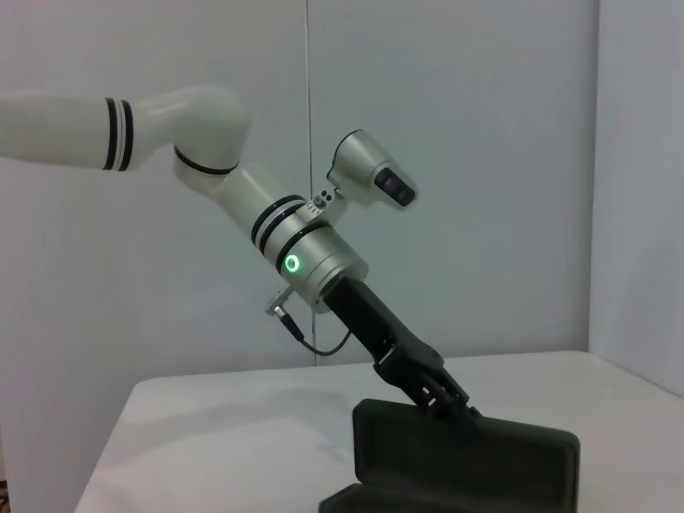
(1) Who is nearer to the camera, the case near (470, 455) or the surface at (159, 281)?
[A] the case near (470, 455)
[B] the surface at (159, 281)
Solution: A
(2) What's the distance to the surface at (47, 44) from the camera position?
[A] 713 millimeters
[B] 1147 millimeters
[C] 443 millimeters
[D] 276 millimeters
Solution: A
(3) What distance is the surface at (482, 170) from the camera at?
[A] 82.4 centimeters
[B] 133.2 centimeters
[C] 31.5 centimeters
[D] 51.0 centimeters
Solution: A
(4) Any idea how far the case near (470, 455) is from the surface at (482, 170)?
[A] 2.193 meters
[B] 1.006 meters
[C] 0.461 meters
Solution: C
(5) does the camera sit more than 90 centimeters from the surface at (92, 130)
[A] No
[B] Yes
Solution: A
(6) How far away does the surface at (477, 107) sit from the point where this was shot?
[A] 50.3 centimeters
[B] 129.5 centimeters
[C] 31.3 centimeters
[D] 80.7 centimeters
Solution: D
